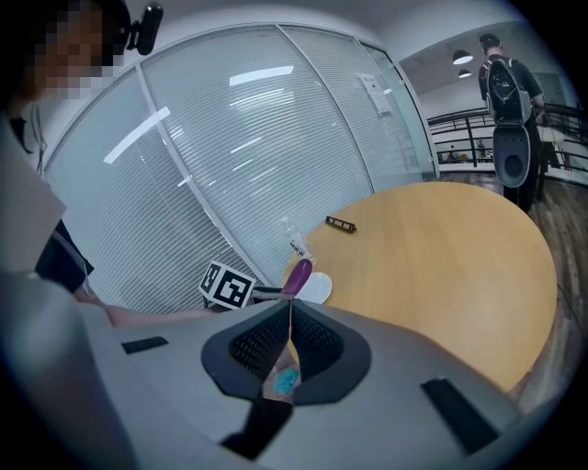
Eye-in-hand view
the spot at x=371, y=135 further from lens than the spot at x=191, y=262
Yes or no?
Yes.

The spot at x=378, y=240 — depth?
Approx. 0.471 m.

What's the z-distance of the spot at x=344, y=330 from the camera?
Approx. 0.060 m.

